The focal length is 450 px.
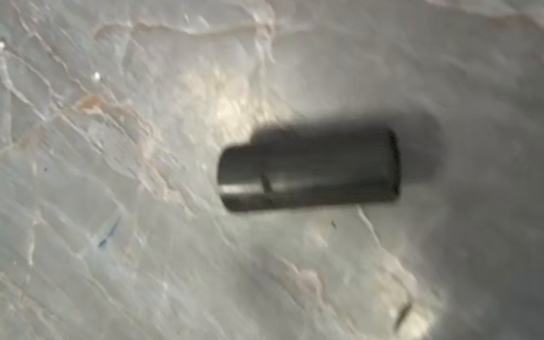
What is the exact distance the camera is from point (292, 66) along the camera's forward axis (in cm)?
9.0

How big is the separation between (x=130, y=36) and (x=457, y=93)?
0.07 metres

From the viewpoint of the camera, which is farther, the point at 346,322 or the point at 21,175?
the point at 21,175

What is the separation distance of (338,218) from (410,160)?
0.02 metres

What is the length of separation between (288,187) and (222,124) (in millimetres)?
24

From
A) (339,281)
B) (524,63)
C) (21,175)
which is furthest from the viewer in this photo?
(21,175)

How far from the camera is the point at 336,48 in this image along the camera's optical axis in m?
0.09

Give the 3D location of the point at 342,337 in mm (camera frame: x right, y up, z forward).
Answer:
(17, -37, 106)

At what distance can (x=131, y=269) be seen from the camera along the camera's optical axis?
0.420 feet

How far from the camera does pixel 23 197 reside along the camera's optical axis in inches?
5.44

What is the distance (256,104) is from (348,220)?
30 mm

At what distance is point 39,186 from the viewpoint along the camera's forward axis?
133 mm

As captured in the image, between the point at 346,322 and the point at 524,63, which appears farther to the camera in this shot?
the point at 346,322

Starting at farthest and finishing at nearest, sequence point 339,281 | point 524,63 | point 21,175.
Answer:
point 21,175 → point 339,281 → point 524,63

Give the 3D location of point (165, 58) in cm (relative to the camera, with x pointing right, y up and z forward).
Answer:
(-2.4, 2.3, 10.2)

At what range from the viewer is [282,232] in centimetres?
10.3

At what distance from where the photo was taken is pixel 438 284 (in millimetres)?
92

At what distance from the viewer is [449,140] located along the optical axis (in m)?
0.08

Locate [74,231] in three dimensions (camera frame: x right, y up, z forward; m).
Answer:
(-0.059, -0.017, 0.133)

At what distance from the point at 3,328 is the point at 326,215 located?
14.3cm

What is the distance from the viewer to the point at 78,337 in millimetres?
149

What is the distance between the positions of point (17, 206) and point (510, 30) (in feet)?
0.46

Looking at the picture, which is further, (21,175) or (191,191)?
(21,175)
